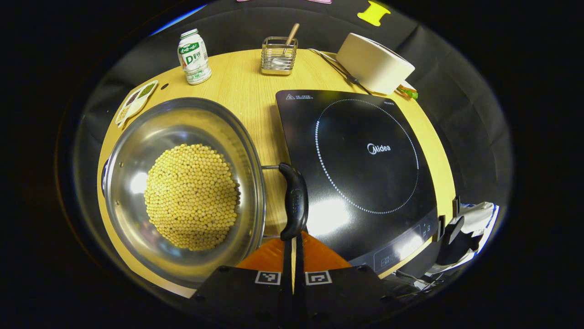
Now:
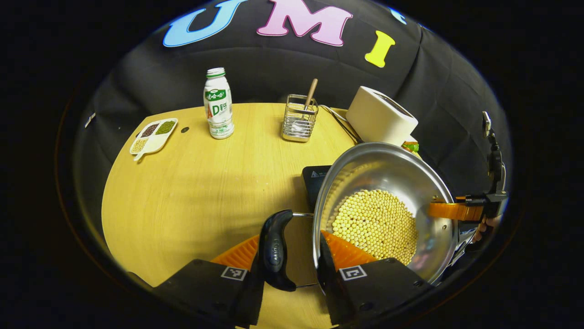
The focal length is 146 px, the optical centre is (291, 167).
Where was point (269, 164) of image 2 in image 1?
[245, 97]
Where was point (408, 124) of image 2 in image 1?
[402, 65]
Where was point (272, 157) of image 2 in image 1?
[248, 90]
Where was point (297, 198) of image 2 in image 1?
[273, 125]
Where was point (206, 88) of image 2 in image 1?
[179, 46]
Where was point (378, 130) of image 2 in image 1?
[368, 67]
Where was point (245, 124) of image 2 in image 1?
[223, 68]
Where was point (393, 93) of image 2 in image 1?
[390, 45]
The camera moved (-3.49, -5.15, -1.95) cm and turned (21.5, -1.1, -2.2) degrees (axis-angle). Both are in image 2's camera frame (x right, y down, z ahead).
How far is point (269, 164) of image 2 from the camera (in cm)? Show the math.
Same point in image 1: (245, 97)
Lens distortion: too large to triangulate
Depth: about 31.4 cm
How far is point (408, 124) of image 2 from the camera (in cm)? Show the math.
Same point in image 1: (402, 65)
Lens distortion: too large to triangulate
Depth: about 27.1 cm
